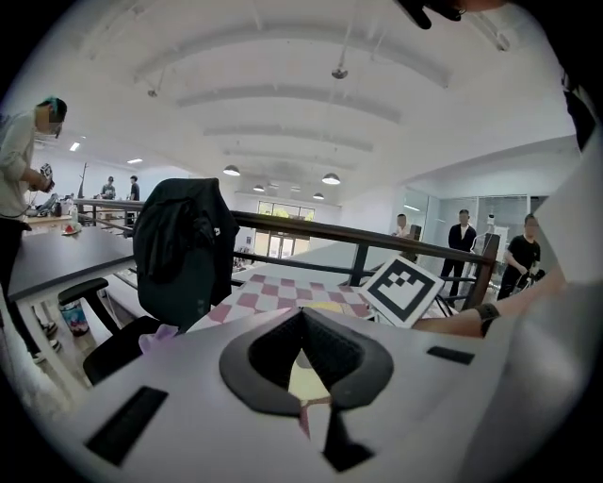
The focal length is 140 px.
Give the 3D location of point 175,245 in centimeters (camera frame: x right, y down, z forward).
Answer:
(-47.2, 2.4, 43.2)

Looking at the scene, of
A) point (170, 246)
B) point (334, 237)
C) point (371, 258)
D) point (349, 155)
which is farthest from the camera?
point (349, 155)

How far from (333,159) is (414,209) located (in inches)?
113.65

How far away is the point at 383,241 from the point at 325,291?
0.41m

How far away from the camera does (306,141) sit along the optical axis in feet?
12.15

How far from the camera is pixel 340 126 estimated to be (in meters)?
2.93

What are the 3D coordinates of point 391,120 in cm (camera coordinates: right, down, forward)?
(197.3, -260.8, 224.6)

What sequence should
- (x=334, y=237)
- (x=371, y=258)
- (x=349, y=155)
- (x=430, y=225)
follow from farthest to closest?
1. (x=349, y=155)
2. (x=430, y=225)
3. (x=371, y=258)
4. (x=334, y=237)

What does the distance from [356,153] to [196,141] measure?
5103mm

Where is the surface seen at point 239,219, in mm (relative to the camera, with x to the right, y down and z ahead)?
(-306, -100, 672)

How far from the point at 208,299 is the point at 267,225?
41.4 centimetres

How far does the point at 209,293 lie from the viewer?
45.0cm

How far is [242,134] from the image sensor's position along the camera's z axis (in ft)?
11.57

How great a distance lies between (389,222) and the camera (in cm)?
292.6

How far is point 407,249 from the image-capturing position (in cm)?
70.4

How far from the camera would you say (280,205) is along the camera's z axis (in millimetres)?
6129

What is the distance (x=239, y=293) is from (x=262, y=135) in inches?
181.56

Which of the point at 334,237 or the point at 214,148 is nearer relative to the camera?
the point at 334,237

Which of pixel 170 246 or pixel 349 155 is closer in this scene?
pixel 170 246

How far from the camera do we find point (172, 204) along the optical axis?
44.7 centimetres

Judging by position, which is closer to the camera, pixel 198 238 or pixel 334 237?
pixel 198 238

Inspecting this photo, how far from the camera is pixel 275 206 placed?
6150 millimetres

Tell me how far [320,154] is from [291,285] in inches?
183.99
